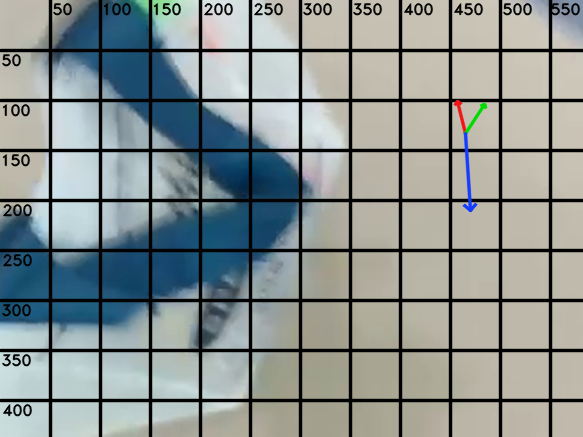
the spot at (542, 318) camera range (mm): 422
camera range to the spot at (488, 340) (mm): 424
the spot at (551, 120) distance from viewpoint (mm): 427
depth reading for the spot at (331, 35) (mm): 455
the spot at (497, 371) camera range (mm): 421
